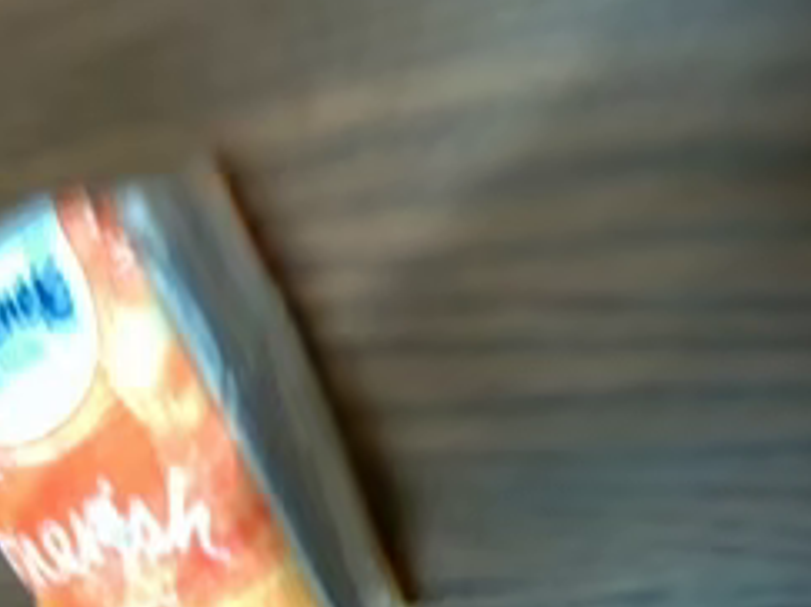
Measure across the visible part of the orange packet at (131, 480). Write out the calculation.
Physical span ≈ 5.1 cm
Edge pixels: (0, 545), (315, 392)
Apparent span = √((315 − 0)² + (545 − 392)²) = 350 px
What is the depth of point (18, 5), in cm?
15.4
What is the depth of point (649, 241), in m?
0.127
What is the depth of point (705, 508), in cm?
13.5
